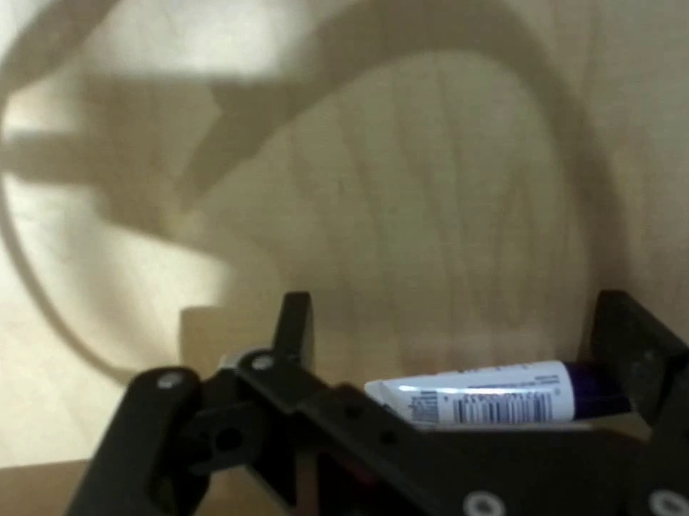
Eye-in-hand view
### Identify whichever of pixel <57, 47> and pixel <167, 303> lies farther from the camera.
Pixel <167, 303>.

### What's the length of the vector from the pullout table at <397, 215> to pixel <197, 200>? Give it in inches.
2 in.

### I want to know how far the pullout table at <397, 215> is from the camera. Give it in inches.
6 in.

### If I'm looking through this camera, how far away is pixel <512, 183>? Give it in inches.
6 in.

### How far is pixel <197, 200> from me, looking through this camera? Give it in inches.
6 in.

### Does the gap between the lens and pixel <301, 320> exceed 10 in?
No.

### Could you estimate how far pixel <159, 88> is from the camera? Give it in inches.
5 in.

